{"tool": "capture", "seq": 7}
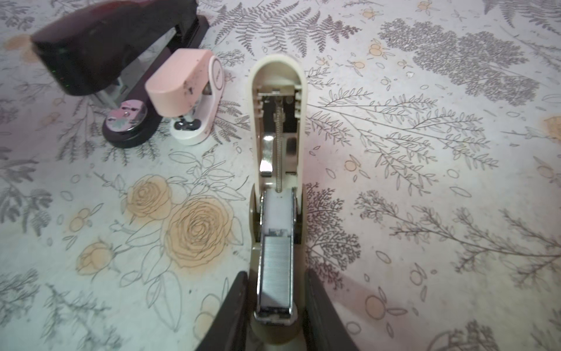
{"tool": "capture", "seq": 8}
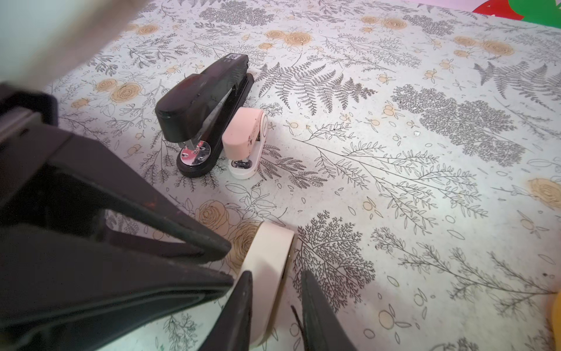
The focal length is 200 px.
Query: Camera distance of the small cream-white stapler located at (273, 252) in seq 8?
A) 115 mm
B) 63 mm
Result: A
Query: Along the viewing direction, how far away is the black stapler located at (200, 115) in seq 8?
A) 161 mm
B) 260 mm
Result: A
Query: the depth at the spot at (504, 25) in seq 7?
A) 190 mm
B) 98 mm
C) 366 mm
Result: A
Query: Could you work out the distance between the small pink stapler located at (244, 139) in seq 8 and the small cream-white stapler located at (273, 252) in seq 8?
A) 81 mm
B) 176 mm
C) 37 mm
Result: A
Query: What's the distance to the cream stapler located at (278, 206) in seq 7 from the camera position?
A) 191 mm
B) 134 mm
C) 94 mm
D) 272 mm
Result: C
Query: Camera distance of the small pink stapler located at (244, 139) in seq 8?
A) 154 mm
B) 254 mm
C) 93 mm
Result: A
